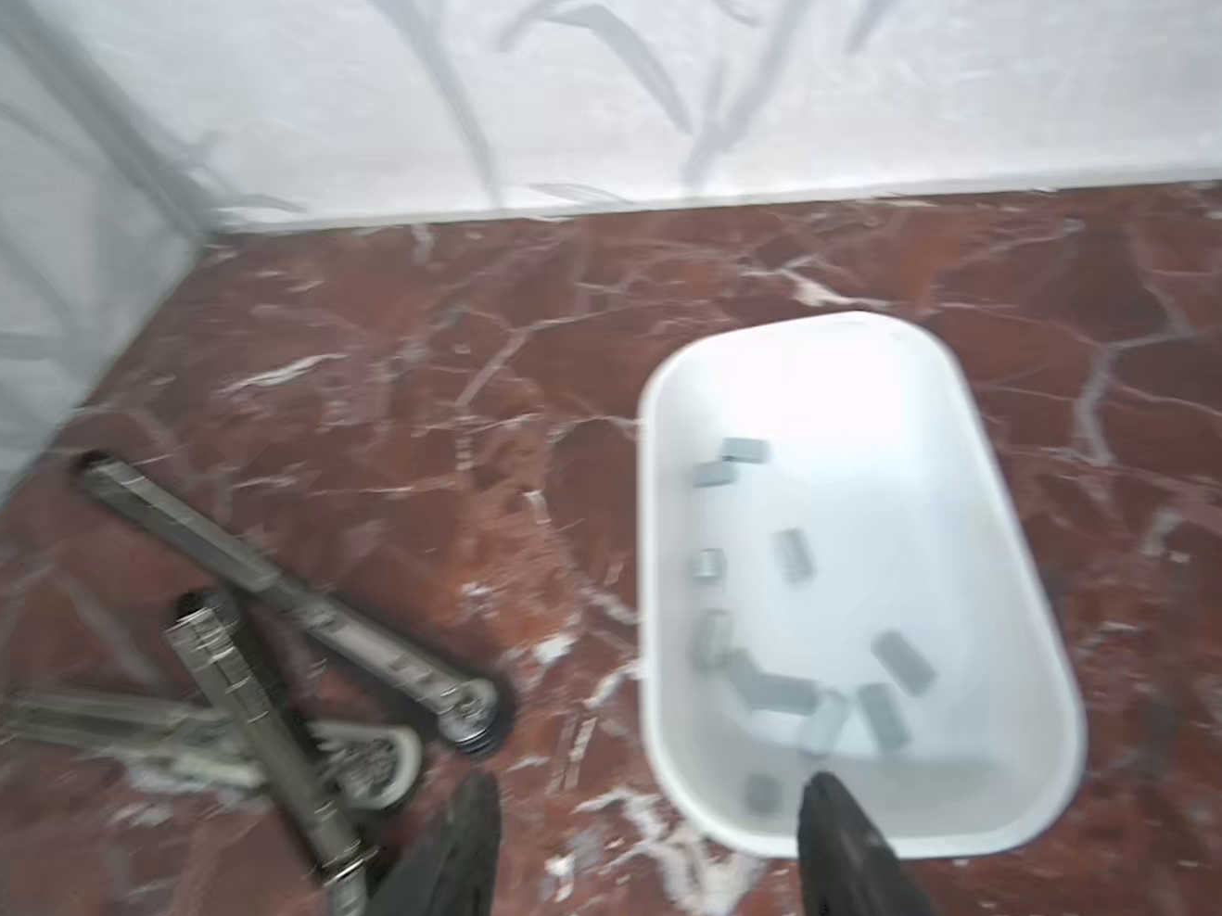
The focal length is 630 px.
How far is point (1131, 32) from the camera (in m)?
0.414
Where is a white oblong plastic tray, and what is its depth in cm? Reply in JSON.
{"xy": [845, 388], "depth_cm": 37.8}
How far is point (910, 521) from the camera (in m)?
0.341
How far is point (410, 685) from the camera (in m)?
0.327
